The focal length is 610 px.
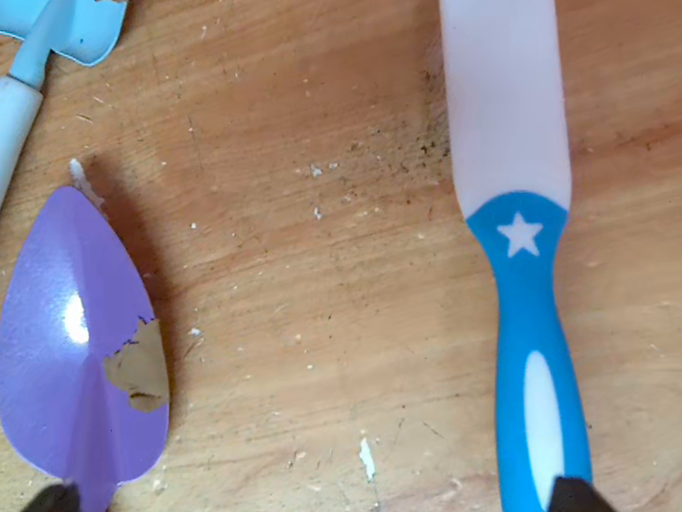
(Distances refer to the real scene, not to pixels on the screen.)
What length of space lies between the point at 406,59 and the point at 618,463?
0.479ft

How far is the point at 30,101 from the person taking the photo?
0.743ft

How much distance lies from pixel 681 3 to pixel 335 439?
0.186 m

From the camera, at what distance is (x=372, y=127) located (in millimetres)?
221

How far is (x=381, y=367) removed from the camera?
0.223m

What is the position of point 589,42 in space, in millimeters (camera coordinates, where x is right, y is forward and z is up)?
(87, 210, 71)

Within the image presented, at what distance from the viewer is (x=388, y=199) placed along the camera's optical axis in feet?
0.724

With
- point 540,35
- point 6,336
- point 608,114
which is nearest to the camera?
point 540,35

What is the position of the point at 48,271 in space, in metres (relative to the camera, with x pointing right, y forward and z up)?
(-0.109, 0.224, -0.004)

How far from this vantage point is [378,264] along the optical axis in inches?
8.74

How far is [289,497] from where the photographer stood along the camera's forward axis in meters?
0.228

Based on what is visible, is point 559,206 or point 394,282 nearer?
point 559,206

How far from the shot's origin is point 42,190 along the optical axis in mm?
238

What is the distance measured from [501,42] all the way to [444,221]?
0.062 m

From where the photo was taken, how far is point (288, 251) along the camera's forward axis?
226mm

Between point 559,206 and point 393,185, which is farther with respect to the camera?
point 393,185

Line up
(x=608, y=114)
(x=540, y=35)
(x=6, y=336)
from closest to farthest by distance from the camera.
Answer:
(x=540, y=35)
(x=608, y=114)
(x=6, y=336)

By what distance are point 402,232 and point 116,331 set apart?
0.361 ft

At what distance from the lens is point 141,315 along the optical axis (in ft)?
0.723

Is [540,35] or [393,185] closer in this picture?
[540,35]

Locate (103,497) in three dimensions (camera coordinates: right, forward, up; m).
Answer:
(-0.088, 0.232, -0.081)

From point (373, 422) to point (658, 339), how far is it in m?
0.099

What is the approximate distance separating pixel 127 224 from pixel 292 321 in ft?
0.241
